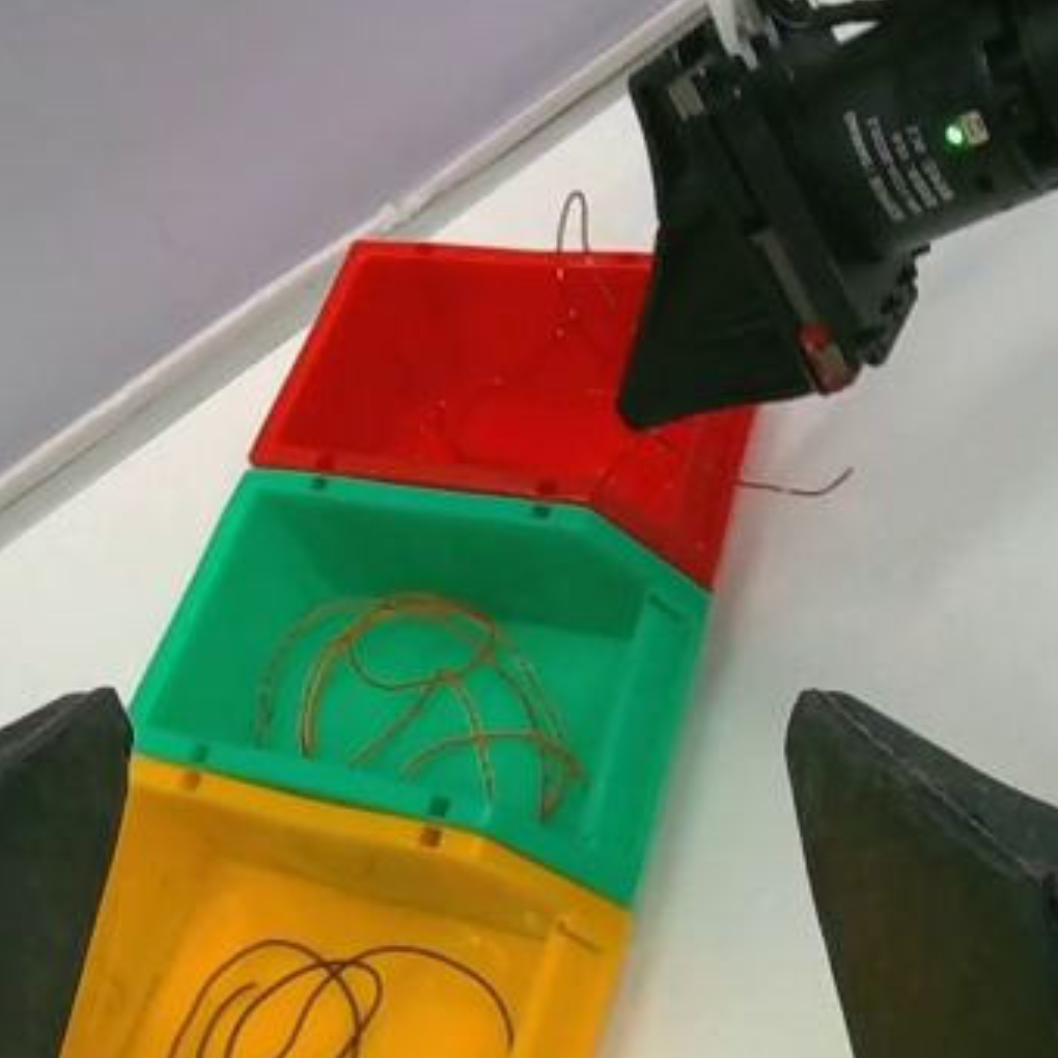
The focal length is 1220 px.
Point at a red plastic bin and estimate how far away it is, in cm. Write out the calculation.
Position in the image: (455, 368)
Edge pixels: (316, 324), (749, 441)
Apparent size = √((749 − 316)² + (441 − 324)²) = 449 px
True size ≈ 18.4 cm
Depth = focal length × true size ÷ apparent size = 1220 × 18.4 ÷ 449 = 50.0 cm
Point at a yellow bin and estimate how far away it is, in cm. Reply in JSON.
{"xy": [297, 950], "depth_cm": 43.9}
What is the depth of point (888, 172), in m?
0.29
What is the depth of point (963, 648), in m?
0.45
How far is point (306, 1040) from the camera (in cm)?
42.1
